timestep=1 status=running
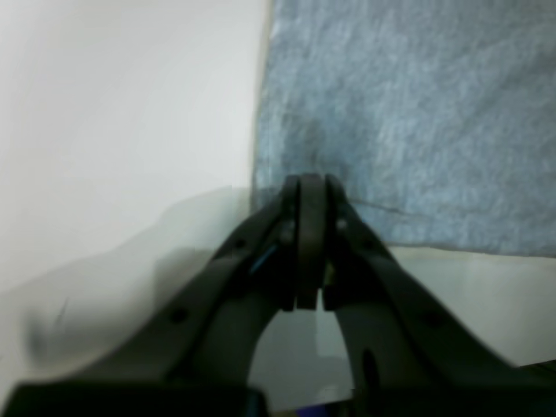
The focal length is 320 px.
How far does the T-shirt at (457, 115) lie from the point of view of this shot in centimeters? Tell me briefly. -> 20.0 centimeters.
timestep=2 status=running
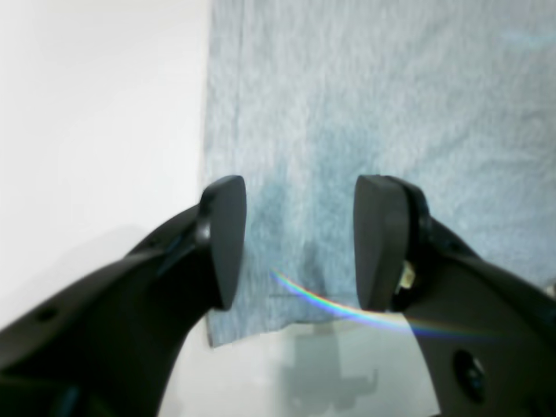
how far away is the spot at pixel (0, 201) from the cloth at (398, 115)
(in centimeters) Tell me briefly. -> Somewhere around 28.8 centimeters.
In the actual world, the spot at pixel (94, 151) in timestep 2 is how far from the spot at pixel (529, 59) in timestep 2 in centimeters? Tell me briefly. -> Straight line: 46.7 centimeters.
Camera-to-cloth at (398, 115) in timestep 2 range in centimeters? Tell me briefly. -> 28.0 centimeters, roughly.
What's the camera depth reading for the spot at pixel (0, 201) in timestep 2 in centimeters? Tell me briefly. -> 18.4 centimeters.
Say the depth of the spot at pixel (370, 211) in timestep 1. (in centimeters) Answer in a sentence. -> I'd say 18.7 centimeters.
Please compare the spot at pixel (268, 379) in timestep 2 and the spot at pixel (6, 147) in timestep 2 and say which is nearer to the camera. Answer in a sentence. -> The spot at pixel (6, 147) in timestep 2 is in front.
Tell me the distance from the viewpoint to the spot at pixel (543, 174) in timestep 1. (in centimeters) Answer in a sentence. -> It's about 25.0 centimeters away.
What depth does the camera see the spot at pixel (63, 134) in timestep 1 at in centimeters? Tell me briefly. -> Close to 12.9 centimeters.
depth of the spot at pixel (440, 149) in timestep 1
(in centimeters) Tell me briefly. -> About 20.0 centimeters.
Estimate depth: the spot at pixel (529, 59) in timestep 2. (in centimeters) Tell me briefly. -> Estimated at 35.2 centimeters.
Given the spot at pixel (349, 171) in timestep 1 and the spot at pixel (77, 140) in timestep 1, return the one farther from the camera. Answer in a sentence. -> That's the spot at pixel (349, 171) in timestep 1.
